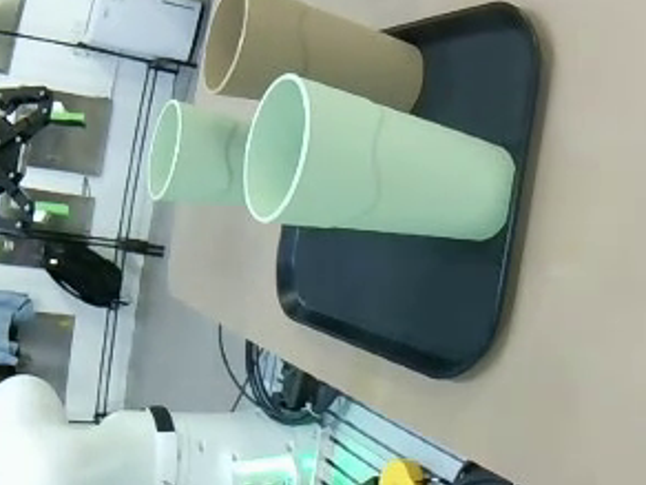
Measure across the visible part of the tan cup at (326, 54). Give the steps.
Real size ≈ 16.7 cm
Edge pixels: (210, 34), (421, 72)
Apparent size = √((421 - 210)² + (72 - 34)²) = 214 px
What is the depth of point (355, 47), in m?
0.57
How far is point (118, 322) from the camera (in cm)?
423.0
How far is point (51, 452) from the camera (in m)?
0.82
